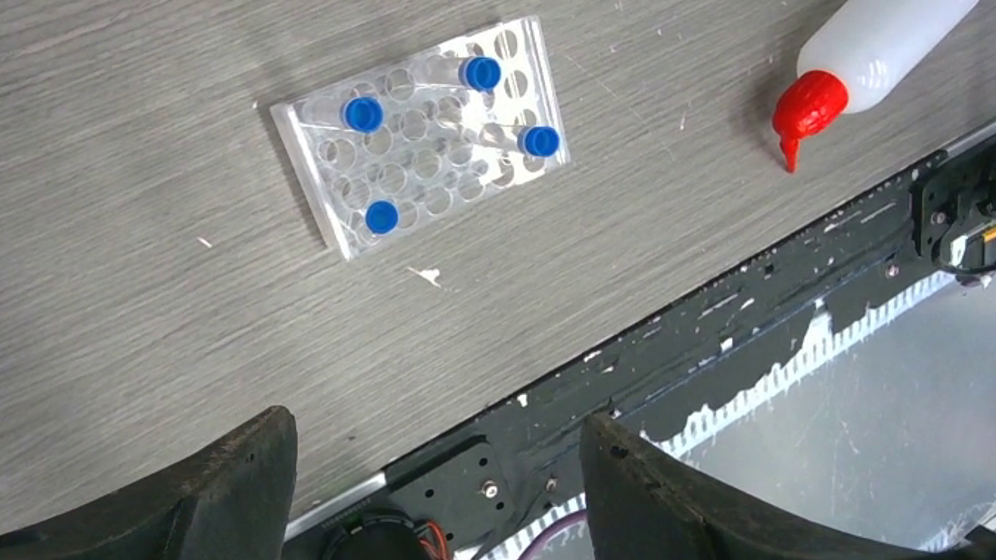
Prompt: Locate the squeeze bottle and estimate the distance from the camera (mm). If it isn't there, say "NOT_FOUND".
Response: (875, 36), 379mm

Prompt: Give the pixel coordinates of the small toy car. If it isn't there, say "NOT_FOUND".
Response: NOT_FOUND

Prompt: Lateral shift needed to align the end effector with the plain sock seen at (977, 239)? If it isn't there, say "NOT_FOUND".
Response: NOT_FOUND

